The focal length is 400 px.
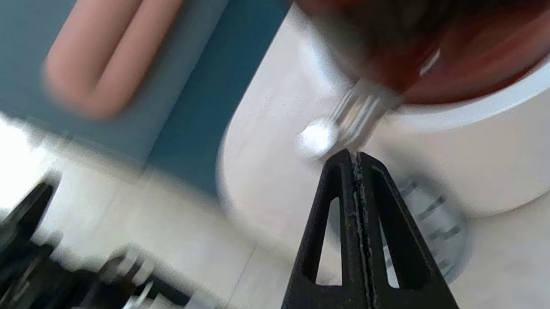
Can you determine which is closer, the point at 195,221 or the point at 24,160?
the point at 195,221

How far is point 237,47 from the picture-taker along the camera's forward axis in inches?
48.12

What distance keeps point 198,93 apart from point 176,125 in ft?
0.390

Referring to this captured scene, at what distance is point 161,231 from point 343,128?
1.738 metres

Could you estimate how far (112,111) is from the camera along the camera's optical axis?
1134mm

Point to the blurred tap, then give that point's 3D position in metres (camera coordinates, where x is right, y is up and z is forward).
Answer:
(346, 121), at (0.044, 0.020, 0.242)

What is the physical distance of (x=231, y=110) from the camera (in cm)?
114.4

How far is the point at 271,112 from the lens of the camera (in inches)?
24.17

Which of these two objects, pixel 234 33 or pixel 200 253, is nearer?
pixel 234 33

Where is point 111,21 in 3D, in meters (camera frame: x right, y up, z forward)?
(-0.413, 0.337, 1.084)

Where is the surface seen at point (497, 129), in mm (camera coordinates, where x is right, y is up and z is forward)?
(138, 16, 236)

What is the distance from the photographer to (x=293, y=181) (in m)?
0.548

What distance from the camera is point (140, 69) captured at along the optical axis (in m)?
1.150

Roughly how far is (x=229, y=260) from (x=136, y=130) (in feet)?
2.065

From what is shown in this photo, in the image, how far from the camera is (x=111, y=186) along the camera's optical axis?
2195mm

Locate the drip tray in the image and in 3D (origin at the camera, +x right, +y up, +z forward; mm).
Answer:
(439,224), at (163, -69, 379)

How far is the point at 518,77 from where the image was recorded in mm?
205

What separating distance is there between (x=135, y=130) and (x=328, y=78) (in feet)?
3.485
